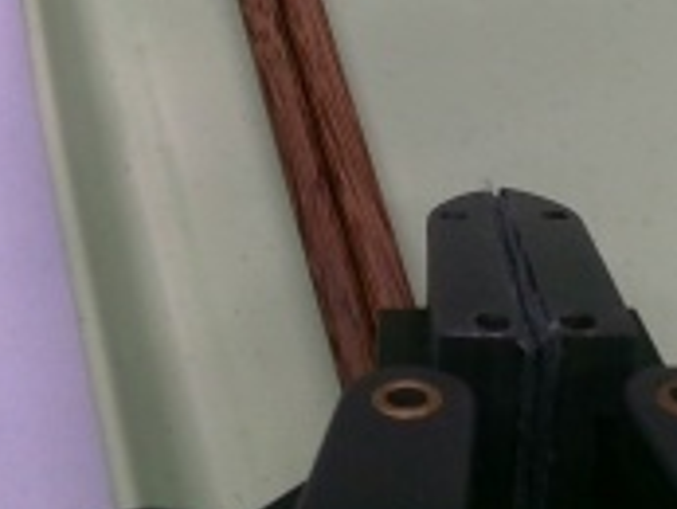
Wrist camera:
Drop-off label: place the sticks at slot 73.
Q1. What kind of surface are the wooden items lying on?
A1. A pale greenish-grey tray-like surface with a raised edge

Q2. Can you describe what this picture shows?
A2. A black robot gripper with its jaws closed is over a pale greenish surface where two dark reddish-brown wooden sticks lie side by side, with a light purple area at the left.

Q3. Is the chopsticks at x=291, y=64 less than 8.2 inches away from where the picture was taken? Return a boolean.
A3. true

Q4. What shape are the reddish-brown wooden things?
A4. Long, thin and straight

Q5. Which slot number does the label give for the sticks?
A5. The label gives slot 73.

